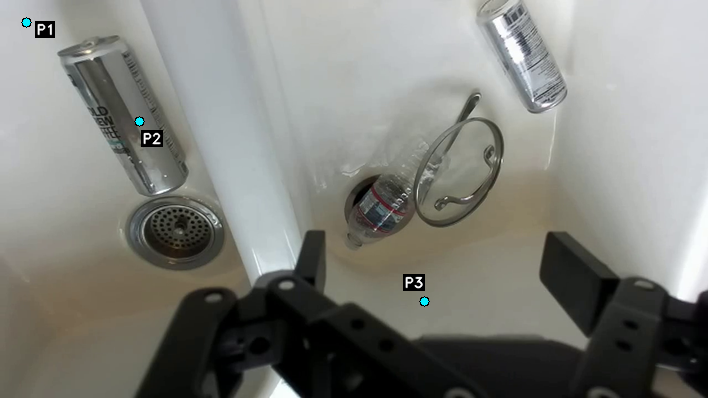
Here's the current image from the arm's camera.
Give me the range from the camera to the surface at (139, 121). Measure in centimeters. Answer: I'd say 40.5 cm.
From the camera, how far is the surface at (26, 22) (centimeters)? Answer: Its depth is about 37.3 cm.
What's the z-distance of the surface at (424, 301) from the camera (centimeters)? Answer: It's about 50.0 cm away.
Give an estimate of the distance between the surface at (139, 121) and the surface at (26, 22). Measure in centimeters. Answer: Somewhere around 12.5 cm.
